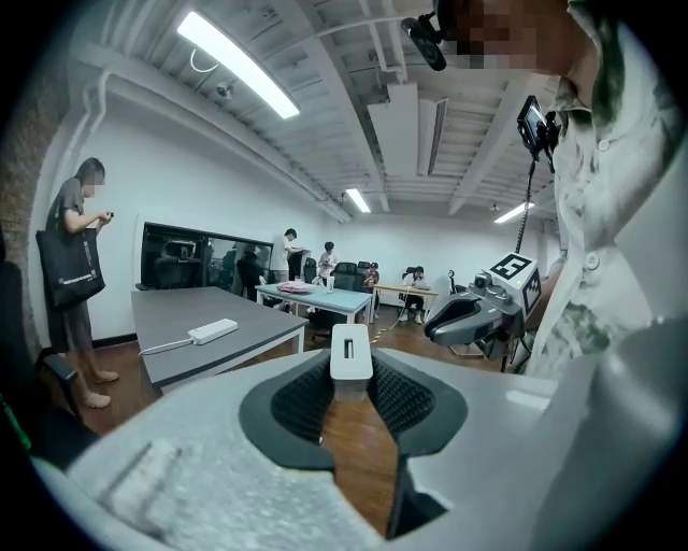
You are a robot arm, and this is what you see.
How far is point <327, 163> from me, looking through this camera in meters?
2.43 m.
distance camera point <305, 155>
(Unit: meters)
2.24 m.
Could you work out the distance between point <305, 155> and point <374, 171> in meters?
1.14 m.
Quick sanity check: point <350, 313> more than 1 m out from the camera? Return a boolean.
True
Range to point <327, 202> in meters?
3.03 m.
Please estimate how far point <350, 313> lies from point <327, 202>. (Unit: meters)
2.51 m.
